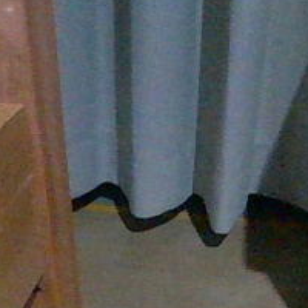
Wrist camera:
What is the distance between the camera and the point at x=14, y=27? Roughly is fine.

45 cm.

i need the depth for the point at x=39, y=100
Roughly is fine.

49 cm.

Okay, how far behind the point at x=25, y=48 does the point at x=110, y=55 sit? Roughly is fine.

46 cm.

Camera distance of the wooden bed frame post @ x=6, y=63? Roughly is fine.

47 cm.

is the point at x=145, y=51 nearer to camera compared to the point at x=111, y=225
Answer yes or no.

Yes.

